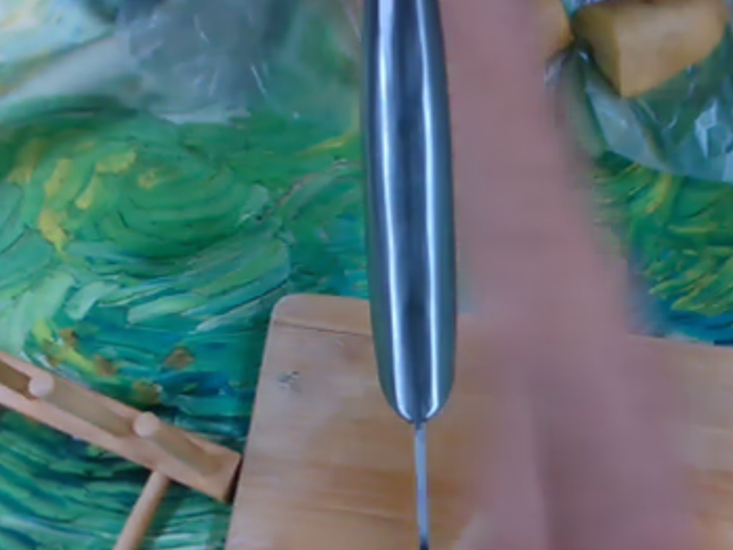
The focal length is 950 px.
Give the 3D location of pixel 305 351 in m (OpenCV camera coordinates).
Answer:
(-0.028, 0.036, 0.443)

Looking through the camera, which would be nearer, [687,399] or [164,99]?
[687,399]

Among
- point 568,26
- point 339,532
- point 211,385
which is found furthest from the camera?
point 568,26

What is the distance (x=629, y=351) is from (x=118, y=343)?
0.241 metres

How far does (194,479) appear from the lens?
426 mm

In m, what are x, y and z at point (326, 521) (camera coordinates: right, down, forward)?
(-0.018, 0.109, 0.417)

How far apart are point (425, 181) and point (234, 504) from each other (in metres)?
0.297

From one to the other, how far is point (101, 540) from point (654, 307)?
0.276m

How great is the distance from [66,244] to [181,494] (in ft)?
0.459

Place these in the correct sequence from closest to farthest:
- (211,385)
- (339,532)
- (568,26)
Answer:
(339,532) < (211,385) < (568,26)

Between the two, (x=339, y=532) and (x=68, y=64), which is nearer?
(x=339, y=532)

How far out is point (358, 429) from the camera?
429 mm

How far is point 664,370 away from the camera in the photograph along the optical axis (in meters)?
0.422

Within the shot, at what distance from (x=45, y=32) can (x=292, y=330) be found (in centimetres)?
21.4

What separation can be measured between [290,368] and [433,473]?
0.269 ft

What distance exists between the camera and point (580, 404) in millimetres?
422

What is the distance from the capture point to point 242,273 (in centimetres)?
46.7

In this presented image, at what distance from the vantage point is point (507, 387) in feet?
1.407

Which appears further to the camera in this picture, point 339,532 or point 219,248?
point 219,248

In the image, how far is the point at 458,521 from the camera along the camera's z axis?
412 mm

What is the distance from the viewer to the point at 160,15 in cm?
48.8

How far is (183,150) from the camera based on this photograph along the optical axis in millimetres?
492

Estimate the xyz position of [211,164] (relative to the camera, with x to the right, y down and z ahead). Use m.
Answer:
(-0.078, -0.055, 0.487)
